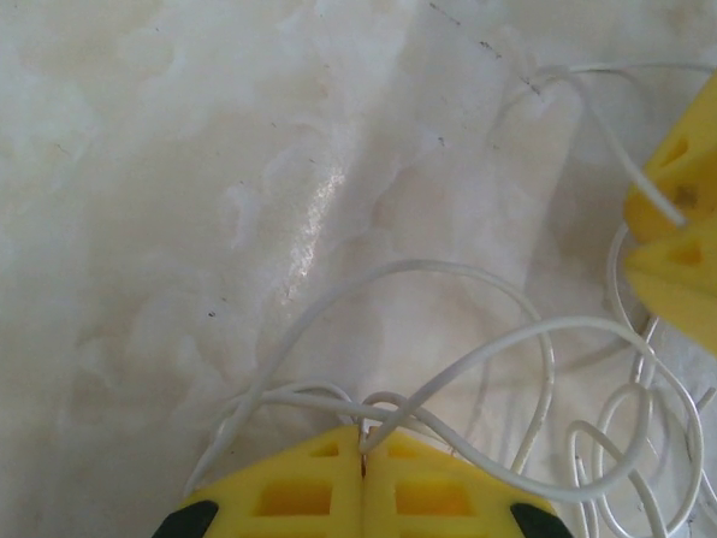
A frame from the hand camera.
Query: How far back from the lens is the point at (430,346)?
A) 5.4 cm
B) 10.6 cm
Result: B) 10.6 cm
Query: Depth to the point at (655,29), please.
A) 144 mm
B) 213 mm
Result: A) 144 mm
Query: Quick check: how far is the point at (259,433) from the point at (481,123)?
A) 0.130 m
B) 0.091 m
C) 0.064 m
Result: B) 0.091 m
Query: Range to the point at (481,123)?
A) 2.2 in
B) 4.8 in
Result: B) 4.8 in
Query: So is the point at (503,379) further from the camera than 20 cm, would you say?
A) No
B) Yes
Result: A) No
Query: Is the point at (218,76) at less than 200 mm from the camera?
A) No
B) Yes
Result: B) Yes
